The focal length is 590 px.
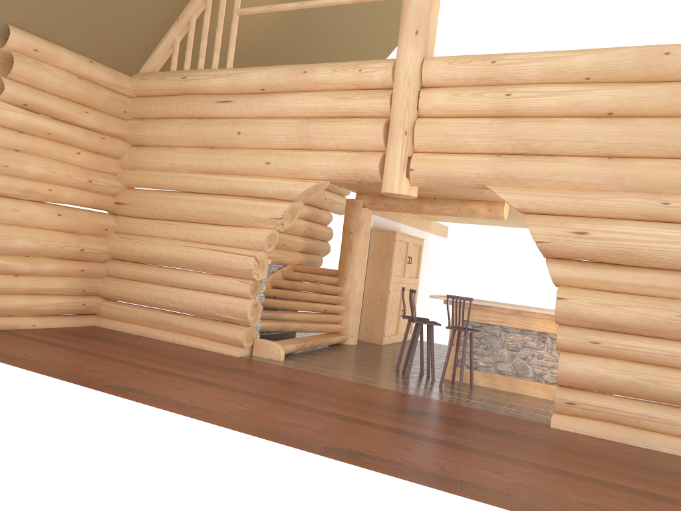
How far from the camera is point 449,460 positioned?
16.7 feet

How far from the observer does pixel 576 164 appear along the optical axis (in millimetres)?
6944

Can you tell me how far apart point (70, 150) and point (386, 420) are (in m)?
6.72

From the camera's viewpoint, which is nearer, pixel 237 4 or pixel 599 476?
pixel 599 476

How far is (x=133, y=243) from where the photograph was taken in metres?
9.95

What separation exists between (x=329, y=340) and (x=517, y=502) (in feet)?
22.0

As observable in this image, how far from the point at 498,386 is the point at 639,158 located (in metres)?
3.82

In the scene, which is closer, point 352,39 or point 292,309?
point 292,309

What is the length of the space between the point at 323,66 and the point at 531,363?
532cm

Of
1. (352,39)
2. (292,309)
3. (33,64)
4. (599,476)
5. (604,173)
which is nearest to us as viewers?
(599,476)

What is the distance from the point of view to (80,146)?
9.55 m

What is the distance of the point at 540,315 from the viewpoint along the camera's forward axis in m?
8.54

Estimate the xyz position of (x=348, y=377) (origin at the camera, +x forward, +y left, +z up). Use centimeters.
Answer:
(830, -12, -172)

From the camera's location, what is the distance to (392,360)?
10.3 meters

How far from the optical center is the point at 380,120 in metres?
8.16

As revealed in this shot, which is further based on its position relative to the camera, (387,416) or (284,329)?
(284,329)

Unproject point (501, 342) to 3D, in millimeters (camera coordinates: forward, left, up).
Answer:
(8888, -2420, -1318)

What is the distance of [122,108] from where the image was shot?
1015cm

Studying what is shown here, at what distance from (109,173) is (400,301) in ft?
21.3

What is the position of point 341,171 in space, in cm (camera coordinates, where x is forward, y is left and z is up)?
(835, -1, 119)

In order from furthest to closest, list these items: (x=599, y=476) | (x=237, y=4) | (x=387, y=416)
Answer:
(x=237, y=4) → (x=387, y=416) → (x=599, y=476)

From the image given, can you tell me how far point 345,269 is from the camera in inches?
466

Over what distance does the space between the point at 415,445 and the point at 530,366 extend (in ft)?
12.8
